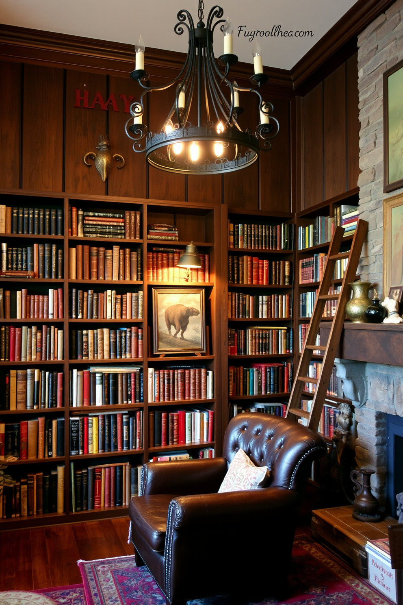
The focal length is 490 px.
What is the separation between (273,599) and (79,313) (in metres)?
2.29

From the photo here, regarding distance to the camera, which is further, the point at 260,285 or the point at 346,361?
the point at 260,285

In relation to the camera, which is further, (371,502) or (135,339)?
(135,339)

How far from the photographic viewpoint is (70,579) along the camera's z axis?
2797 mm

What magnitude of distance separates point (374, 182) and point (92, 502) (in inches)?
120

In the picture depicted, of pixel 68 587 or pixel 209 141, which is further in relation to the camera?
pixel 68 587

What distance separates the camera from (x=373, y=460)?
3229mm

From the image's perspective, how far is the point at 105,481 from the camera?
375 centimetres

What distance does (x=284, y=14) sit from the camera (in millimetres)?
3500

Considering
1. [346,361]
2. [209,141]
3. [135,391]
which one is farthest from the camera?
[135,391]

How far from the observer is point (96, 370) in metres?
3.77

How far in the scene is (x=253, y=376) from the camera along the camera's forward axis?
13.8 ft

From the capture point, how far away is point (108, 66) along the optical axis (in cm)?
391

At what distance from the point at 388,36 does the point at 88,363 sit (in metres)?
3.10

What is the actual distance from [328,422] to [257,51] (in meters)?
2.78

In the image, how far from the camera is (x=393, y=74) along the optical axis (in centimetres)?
310

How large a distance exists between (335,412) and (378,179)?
5.66 feet

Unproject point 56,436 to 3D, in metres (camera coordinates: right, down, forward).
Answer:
(-1.08, 0.99, 3.65)

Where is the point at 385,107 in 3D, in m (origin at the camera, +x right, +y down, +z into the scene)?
(1.18, -1.25, 3.16)

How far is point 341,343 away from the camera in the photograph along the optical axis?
3252mm

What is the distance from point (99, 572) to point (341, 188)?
312 centimetres

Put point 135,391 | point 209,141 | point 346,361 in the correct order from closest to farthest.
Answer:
point 209,141, point 346,361, point 135,391

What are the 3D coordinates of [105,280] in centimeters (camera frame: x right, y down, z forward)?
(-73, -17, 375)
